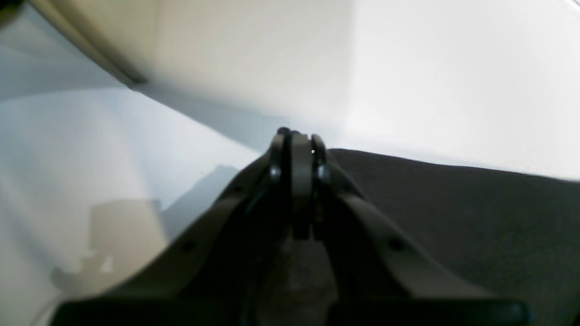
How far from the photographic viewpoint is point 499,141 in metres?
0.240

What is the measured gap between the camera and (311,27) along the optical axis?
0.229 metres

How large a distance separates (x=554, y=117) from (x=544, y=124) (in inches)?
0.53

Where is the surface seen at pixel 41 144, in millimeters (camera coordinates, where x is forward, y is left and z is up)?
(200, 210, 18)

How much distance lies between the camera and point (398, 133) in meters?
0.231

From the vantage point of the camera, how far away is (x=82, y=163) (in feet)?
0.665

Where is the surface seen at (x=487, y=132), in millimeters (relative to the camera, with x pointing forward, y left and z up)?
(239, -188, 32)

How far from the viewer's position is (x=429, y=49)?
238mm

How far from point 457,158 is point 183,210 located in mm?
256

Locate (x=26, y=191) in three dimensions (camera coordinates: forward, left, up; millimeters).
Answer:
(195, 217, -21)

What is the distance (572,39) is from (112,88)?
0.461 m

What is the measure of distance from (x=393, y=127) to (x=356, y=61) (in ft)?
0.233

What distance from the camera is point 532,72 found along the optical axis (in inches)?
9.73

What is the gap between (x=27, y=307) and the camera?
0.188 m

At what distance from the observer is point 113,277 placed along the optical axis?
19.8cm

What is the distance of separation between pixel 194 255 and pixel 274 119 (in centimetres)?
17.2

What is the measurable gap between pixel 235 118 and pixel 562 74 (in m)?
0.338

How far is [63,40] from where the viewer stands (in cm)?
20.9
